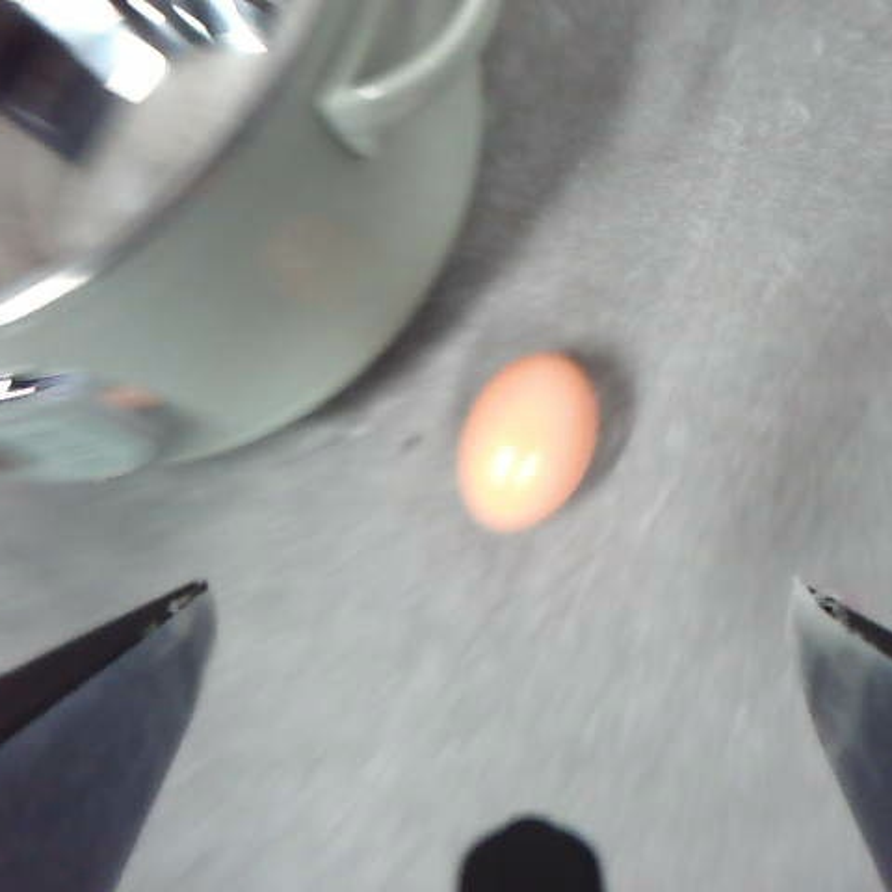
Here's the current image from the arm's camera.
Query: Find the gripper displacement, left-right and up-down in the camera view, that aligns it with the pot at (x=281, y=281).
Result: 65 mm left and 31 mm up in the gripper's frame.
Query: How far is the egg at (x=528, y=441) displaced sideways from the gripper fingers?
Result: Around 3 mm right.
Query: Looking down the gripper's axis, how far ahead of the tips is the pot at (x=281, y=281)?
Result: That'd be 115 mm.
Query: how far do the fingers have to go forward to get to the egg at (x=528, y=441)
Result: The egg at (x=528, y=441): 130 mm.
